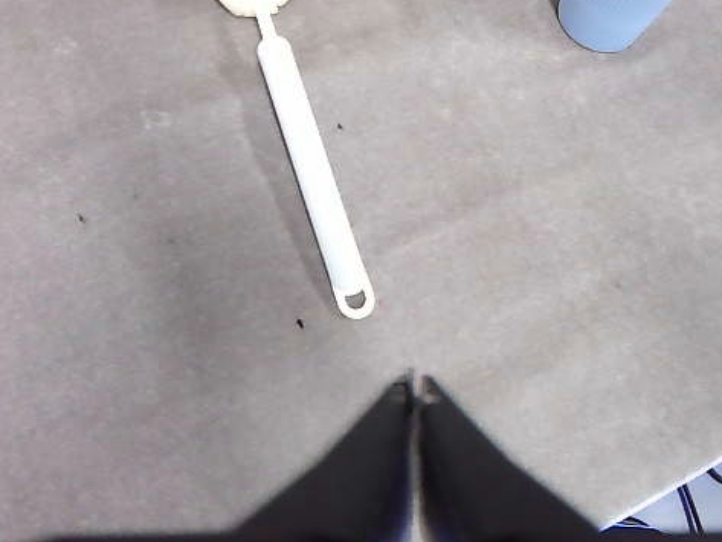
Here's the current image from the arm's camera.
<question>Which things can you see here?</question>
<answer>A long-handled white utensil, a blue cup-like object, gripper fingers, some cables</answer>
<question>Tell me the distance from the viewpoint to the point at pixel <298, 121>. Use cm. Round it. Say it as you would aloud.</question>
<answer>Thirty-eight centimetres.</answer>
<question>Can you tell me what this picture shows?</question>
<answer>A robot's dark gripper points at a grayish surface where a pale long-handled utensil lies, with part of a blue object near the top edge.</answer>
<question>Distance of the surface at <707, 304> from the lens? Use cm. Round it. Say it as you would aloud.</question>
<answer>Thirty-eight centimetres.</answer>
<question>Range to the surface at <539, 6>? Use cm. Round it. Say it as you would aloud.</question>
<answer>Forty-six centimetres.</answer>
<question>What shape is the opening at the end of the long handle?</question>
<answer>It is a small rounded loop, a bit like a half-moon.</answer>
